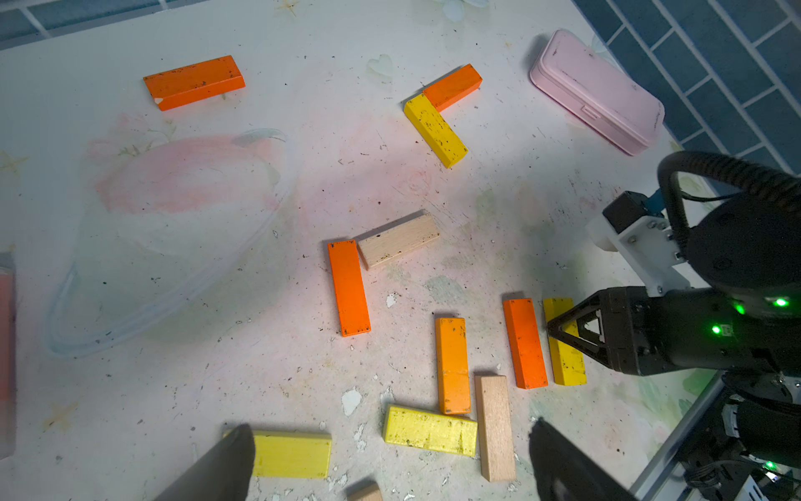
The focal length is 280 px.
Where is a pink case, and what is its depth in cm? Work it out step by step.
Location: (574, 75)
Edges: (543, 51), (656, 136)
Span in pixels = sqrt((656 - 543)^2 + (136 - 51)^2) = 141 px
True span: about 19.5 cm
Distance from the camera = focal length * true span / span in pixels = 280 * 19.5 / 141 = 38.7 cm
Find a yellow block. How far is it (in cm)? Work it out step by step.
Location: (421, 112)
Edges: (410, 99), (458, 160)
Span in pixels = sqrt((458 - 410)^2 + (160 - 99)^2) = 78 px
True span: about 9.1 cm
Distance from the camera = focal length * true span / span in pixels = 280 * 9.1 / 78 = 32.7 cm
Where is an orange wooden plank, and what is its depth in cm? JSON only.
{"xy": [446, 91], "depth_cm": 35.1}
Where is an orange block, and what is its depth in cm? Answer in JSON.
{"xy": [182, 86], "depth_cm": 28.6}
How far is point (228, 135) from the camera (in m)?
0.298
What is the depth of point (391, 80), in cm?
35.5
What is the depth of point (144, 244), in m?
0.261
